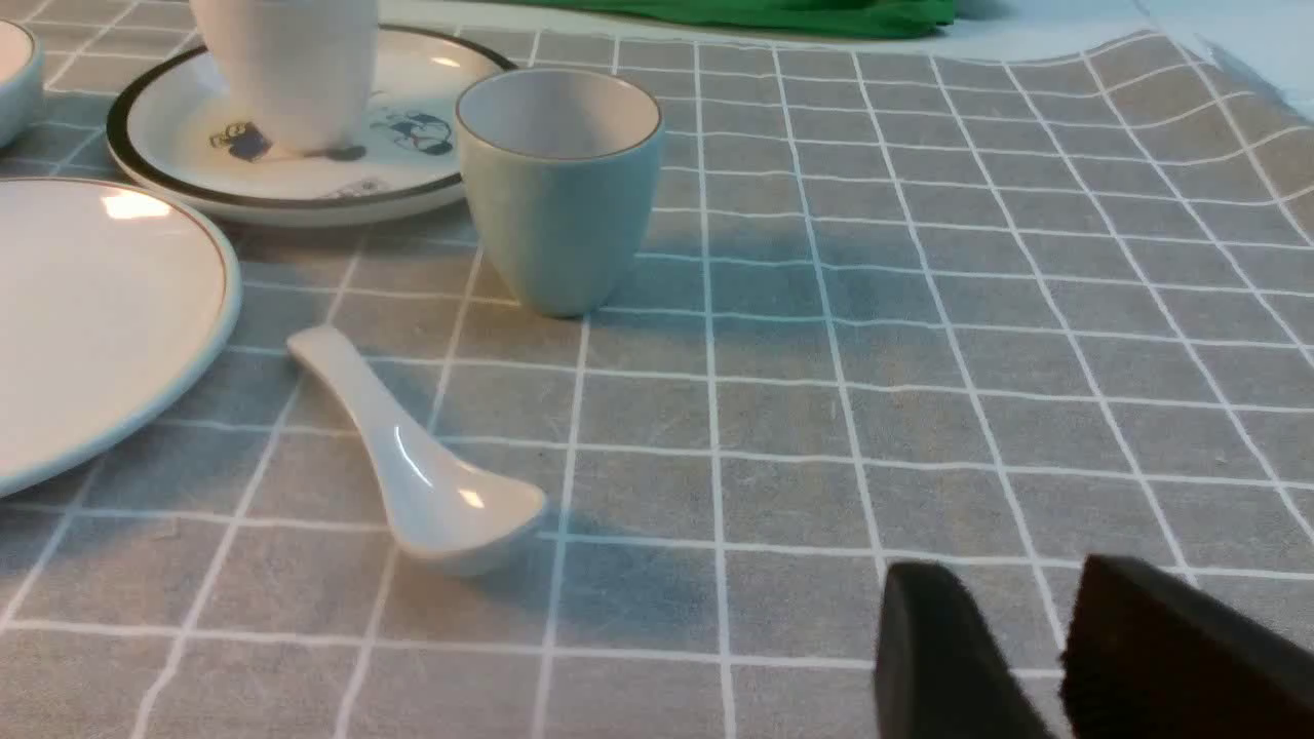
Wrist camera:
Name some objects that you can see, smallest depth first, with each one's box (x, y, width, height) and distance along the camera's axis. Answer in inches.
1. white ceramic spoon: [287, 325, 259, 252]; 10.8 in
2. white ceramic cup: [455, 68, 208, 248]; 12.2 in
3. white plate: [0, 179, 240, 318]; 13.6 in
4. white ceramic cup: [190, 0, 189, 153]; 15.6 in
5. white bowl: [0, 21, 43, 126]; 16.7 in
6. white plate: [107, 25, 406, 202]; 17.1 in

